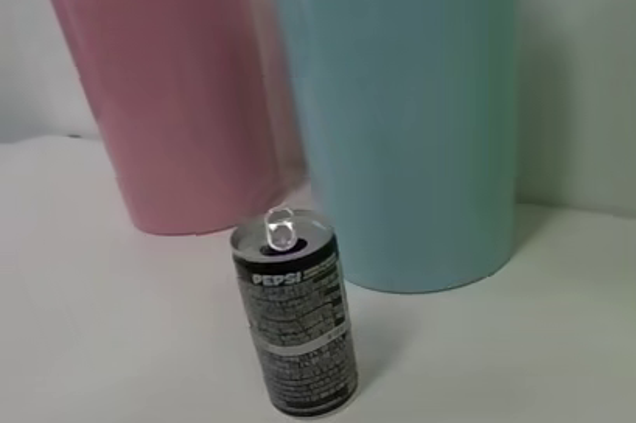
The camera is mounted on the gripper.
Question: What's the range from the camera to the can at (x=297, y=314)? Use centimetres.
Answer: 30

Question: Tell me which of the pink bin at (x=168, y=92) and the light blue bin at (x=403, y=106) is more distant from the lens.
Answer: pink bin

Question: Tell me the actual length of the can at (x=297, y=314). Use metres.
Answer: 0.11

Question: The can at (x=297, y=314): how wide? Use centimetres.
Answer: 5

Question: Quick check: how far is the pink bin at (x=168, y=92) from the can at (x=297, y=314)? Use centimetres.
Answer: 28

